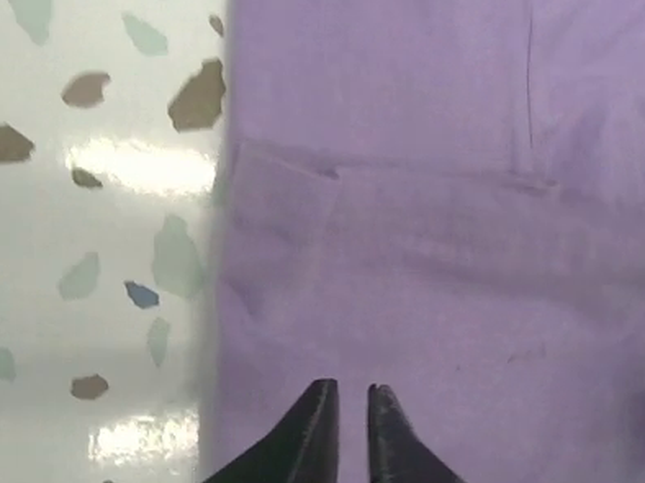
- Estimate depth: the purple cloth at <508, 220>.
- 241 mm.
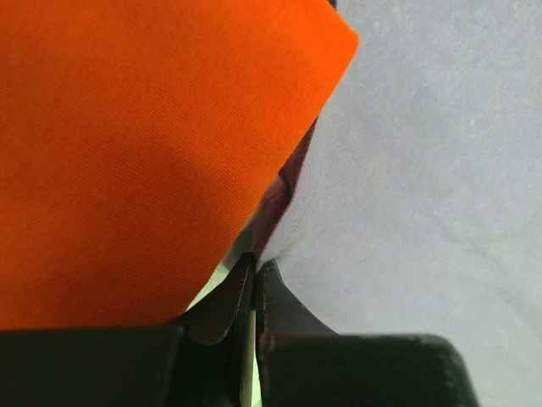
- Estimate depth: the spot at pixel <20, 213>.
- 92 mm.
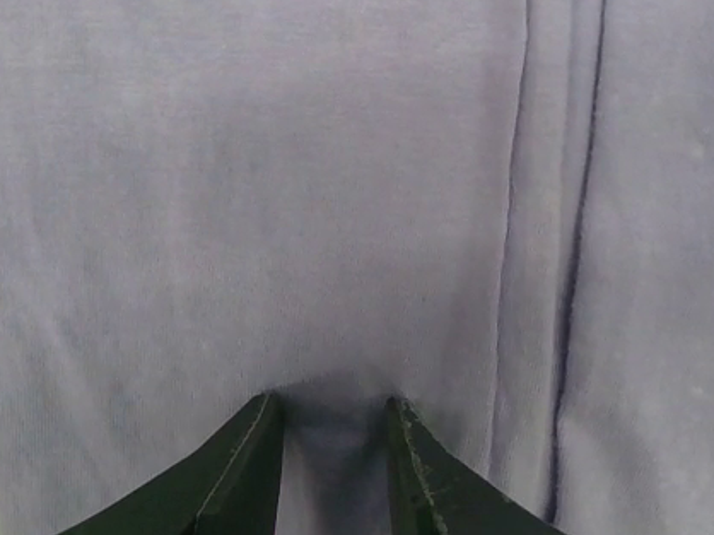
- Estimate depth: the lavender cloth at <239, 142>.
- 132 mm.
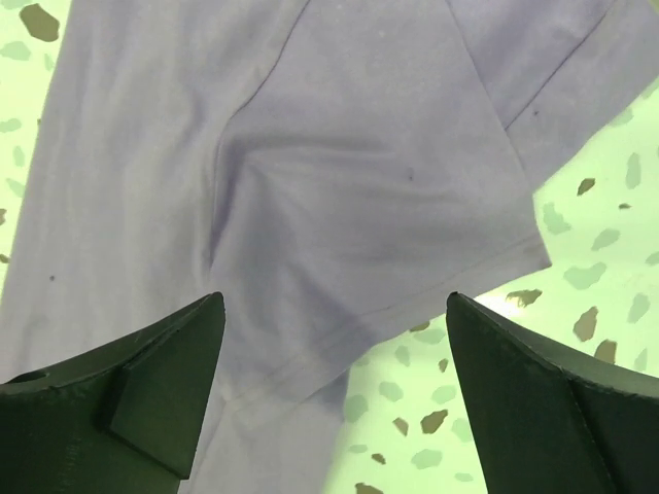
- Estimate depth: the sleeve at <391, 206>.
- 216 mm.
